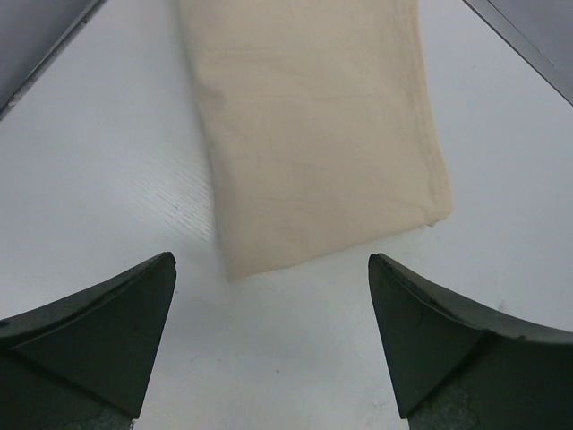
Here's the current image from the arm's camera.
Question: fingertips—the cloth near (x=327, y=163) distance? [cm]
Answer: 13.1 cm.

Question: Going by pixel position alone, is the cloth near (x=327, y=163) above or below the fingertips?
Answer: Above.

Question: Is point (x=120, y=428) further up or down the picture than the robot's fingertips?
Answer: Down.

